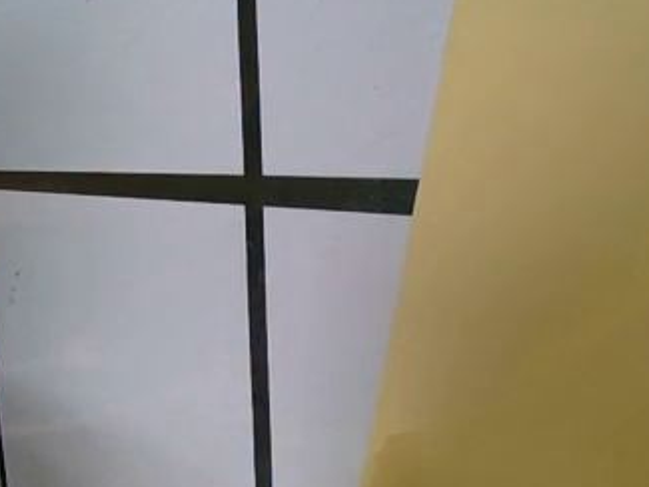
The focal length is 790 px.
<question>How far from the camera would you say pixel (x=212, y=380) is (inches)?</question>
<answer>approx. 4.6 in</answer>
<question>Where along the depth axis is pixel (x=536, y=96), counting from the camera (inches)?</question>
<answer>approx. 2.9 in</answer>
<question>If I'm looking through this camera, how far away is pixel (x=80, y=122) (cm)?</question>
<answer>approx. 13.9 cm</answer>
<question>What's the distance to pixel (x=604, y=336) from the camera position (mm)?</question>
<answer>approx. 70 mm</answer>
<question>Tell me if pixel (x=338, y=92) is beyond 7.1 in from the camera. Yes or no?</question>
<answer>no</answer>
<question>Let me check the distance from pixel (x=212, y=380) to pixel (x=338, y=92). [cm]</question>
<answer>approx. 4.9 cm</answer>
